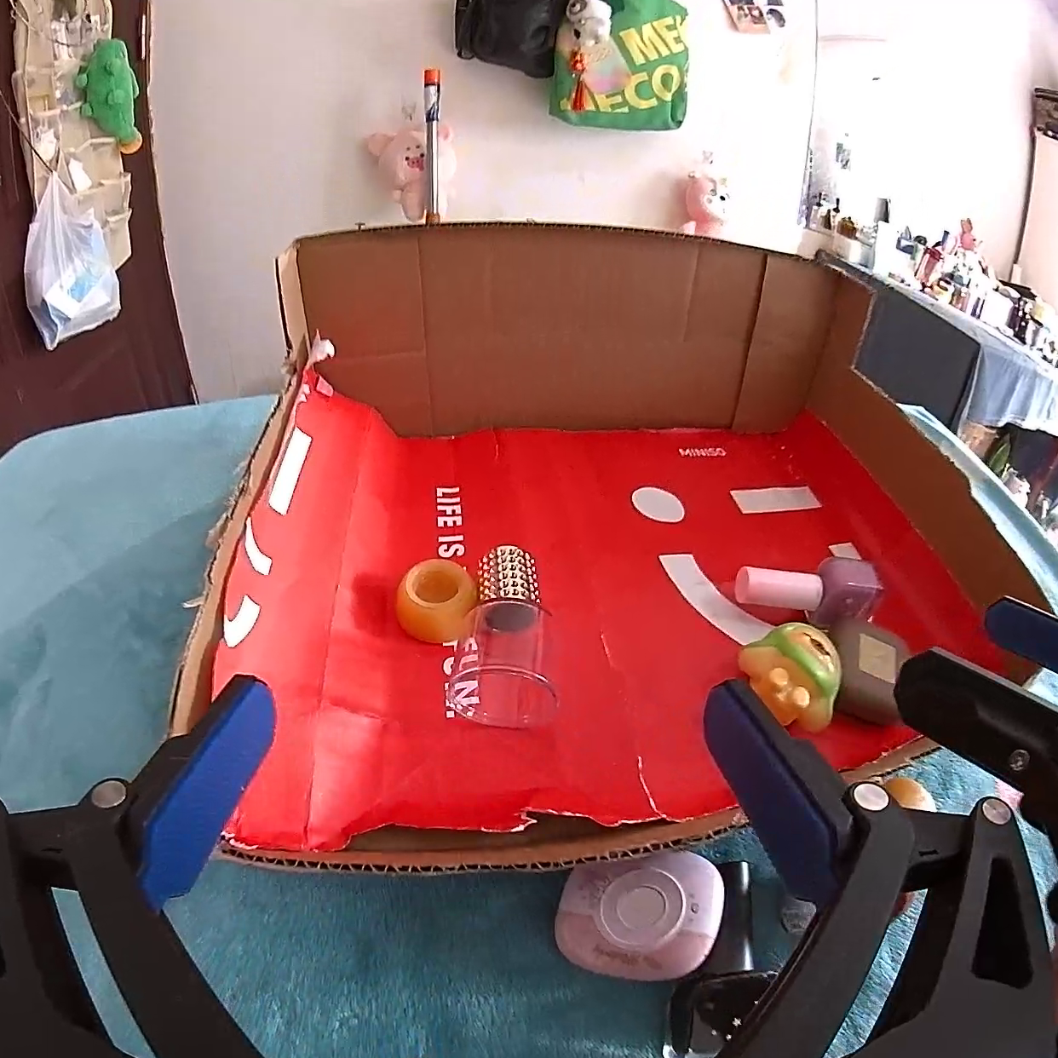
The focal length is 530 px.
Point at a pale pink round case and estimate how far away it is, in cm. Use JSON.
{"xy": [640, 917], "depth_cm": 11.9}
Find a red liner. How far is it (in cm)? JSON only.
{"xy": [576, 518], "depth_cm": 27.8}
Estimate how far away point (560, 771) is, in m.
0.176
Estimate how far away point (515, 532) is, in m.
0.270
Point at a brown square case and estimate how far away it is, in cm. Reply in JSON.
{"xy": [871, 665], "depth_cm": 18.4}
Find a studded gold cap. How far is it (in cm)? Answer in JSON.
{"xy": [509, 576], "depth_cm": 21.7}
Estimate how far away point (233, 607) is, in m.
0.170
